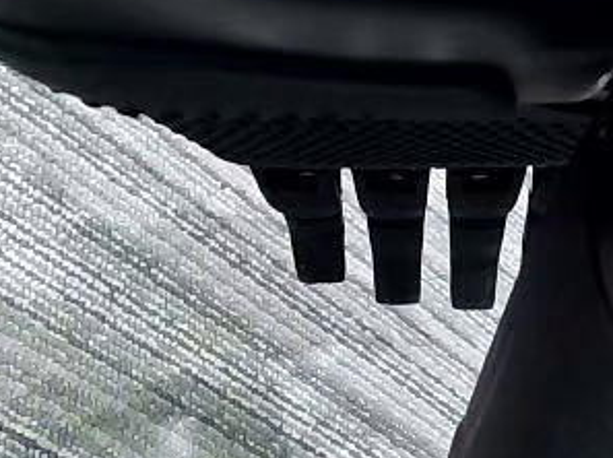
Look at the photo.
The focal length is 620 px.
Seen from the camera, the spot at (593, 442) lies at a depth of 5.5 centimeters.
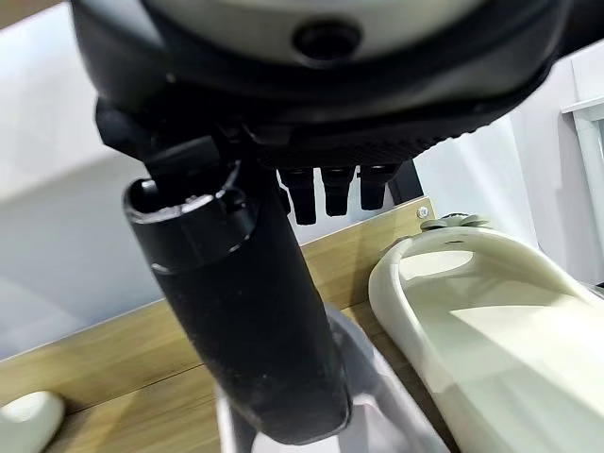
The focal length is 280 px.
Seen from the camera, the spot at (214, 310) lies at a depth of 6.3 centimeters.
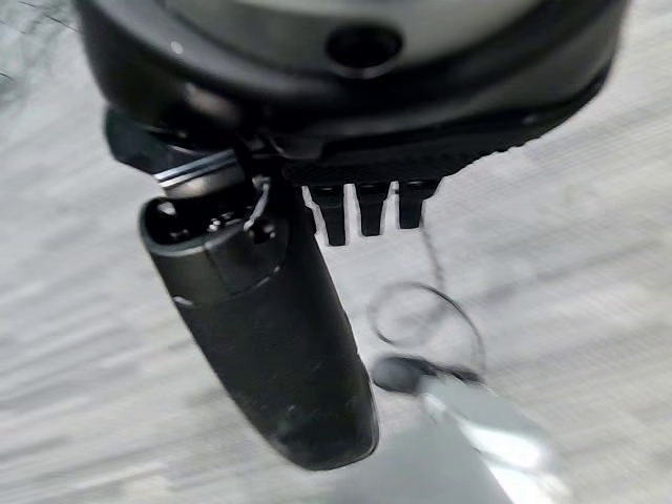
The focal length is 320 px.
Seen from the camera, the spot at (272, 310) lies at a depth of 7.1 centimeters.
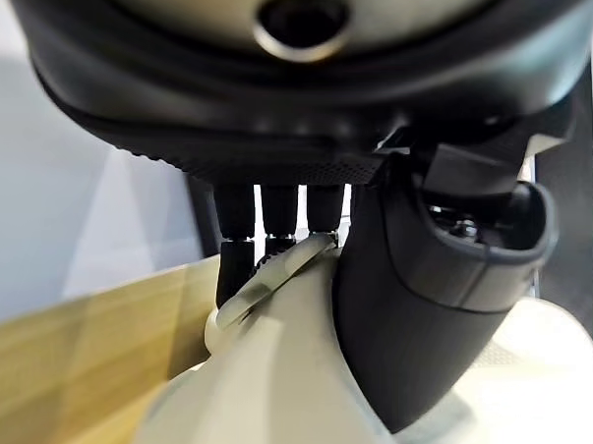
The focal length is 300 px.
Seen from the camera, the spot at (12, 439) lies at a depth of 12.8 centimeters.
